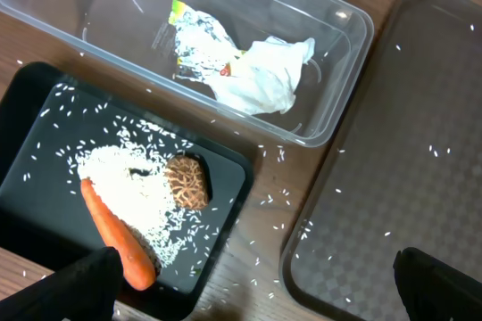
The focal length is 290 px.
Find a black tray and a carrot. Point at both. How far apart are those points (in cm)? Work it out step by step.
Black tray: at (33, 219), depth: about 33.0 cm
Carrot: at (119, 239), depth: about 31.1 cm
Gap in the image plane: about 11.0 cm
Depth gap = 33.0 - 31.1 = 1.9 cm
Total distance = sqrt(gap in the image plane^2 + depth gap^2) = sqrt(11.0^2 + 1.9^2) = 11.2 cm
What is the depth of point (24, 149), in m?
0.333
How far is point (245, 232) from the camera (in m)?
0.339
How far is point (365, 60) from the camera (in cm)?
34.9
